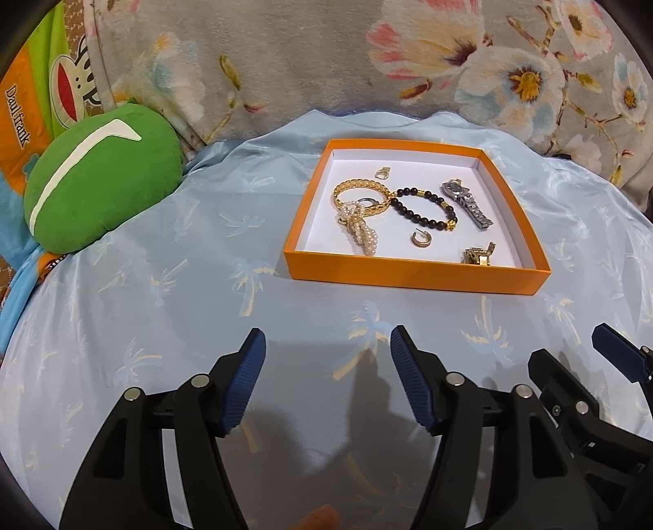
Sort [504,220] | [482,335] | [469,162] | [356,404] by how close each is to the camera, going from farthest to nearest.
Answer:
[469,162] > [504,220] > [482,335] > [356,404]

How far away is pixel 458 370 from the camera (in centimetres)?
12.7

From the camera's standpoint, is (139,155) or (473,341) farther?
(139,155)

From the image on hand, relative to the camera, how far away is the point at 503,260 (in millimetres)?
184

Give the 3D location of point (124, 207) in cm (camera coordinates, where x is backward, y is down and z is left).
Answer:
(-29.0, -8.9, 31.4)

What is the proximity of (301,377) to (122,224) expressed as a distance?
13.89 inches

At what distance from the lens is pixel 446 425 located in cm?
5.8

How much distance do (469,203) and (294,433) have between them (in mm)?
253

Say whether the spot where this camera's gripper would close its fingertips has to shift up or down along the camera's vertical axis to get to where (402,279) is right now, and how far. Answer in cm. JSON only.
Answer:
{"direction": "up", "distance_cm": 2.4}

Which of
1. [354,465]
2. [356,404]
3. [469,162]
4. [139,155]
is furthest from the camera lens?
[139,155]

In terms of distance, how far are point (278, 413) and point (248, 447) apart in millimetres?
27

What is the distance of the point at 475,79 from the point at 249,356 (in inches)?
17.50

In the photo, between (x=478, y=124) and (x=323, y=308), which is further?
(x=478, y=124)

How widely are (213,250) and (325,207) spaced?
0.389 feet

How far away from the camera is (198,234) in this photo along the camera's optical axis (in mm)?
239

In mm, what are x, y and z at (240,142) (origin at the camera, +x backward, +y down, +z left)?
(-395, -219, 155)

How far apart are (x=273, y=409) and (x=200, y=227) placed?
20.5 cm

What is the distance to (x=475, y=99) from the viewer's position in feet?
0.93

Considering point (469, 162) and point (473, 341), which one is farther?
point (469, 162)

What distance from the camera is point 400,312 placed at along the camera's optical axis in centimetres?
16.3

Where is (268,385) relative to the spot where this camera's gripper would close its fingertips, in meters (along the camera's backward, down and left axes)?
(-0.001, 0.035, 0.034)

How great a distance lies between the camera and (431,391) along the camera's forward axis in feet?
0.23

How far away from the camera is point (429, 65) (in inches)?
10.19

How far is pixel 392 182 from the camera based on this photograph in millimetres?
270

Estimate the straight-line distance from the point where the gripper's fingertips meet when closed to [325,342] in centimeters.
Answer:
2.5

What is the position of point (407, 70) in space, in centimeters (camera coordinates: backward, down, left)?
(-27.4, -28.7, -11.9)

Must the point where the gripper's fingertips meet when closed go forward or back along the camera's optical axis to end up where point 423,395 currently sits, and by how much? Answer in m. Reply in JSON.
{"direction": "back", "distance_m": 0.058}
